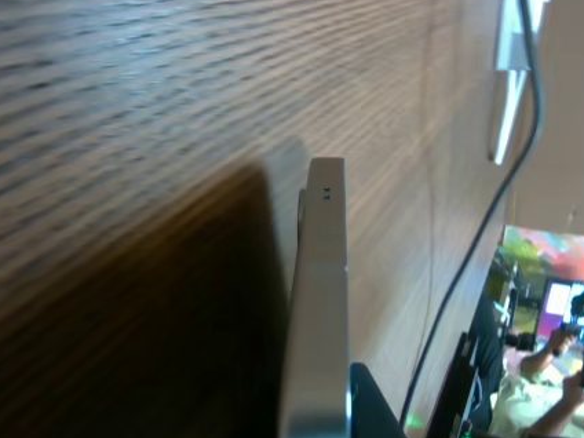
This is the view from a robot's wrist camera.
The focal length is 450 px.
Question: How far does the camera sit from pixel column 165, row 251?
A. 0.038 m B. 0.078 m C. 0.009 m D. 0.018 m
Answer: B.

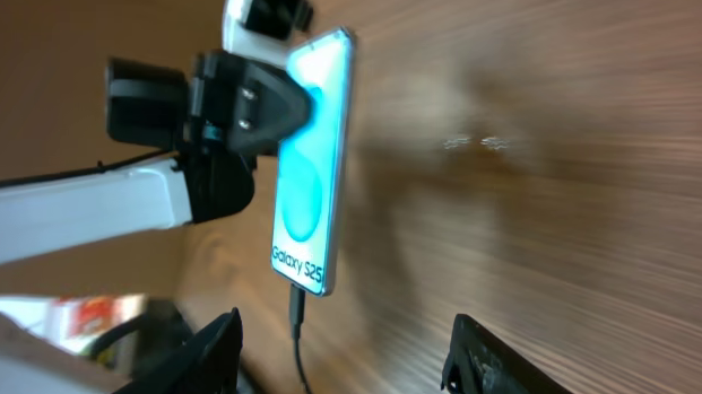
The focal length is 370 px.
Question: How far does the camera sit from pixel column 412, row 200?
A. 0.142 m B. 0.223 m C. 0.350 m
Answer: C.

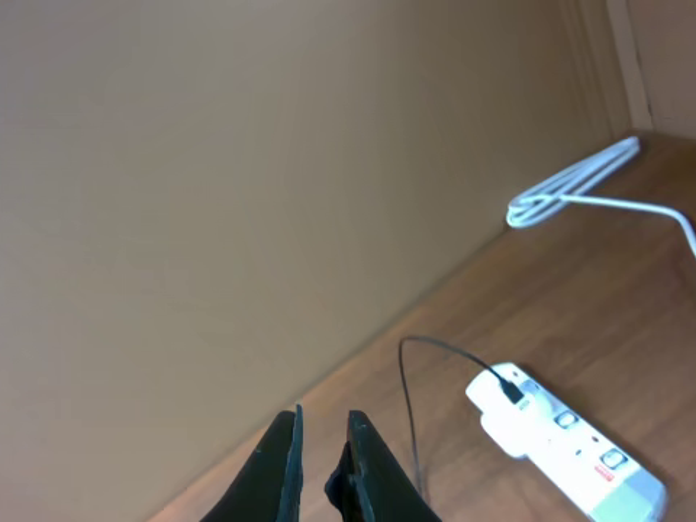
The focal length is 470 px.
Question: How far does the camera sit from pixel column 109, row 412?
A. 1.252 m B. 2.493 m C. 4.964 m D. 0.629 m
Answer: D.

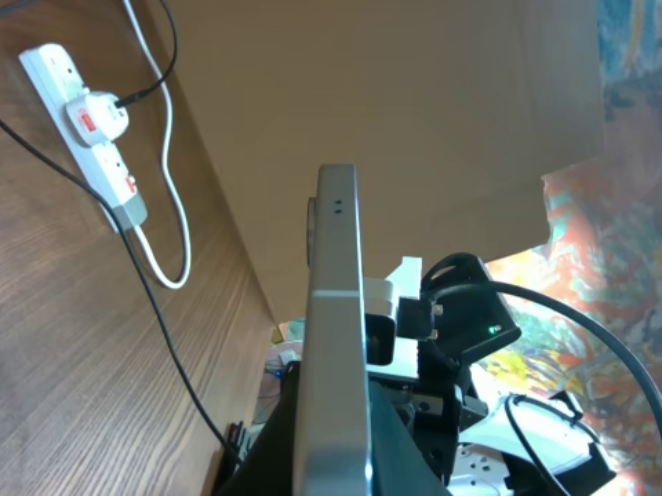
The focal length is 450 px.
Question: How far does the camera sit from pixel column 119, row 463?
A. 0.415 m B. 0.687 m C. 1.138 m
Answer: A.

